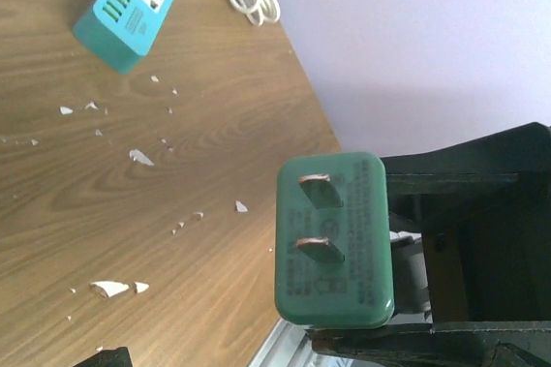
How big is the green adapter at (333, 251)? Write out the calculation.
Physical span ≈ 4.0 cm
Endpoints: (331, 154), (335, 328)
Apparent span = √((335 − 331)² + (328 − 154)²) = 174 px
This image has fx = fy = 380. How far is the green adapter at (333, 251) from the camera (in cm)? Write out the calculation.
Distance from the camera = focal length × physical span / apparent span = 380 × 4.0 / 174 = 8.7 cm
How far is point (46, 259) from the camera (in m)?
0.24
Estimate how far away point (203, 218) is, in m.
0.36
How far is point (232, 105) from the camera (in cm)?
45.2
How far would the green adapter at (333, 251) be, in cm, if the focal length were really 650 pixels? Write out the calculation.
Distance from the camera = focal length × physical span / apparent span = 650 × 4.0 / 174 = 14.9 cm
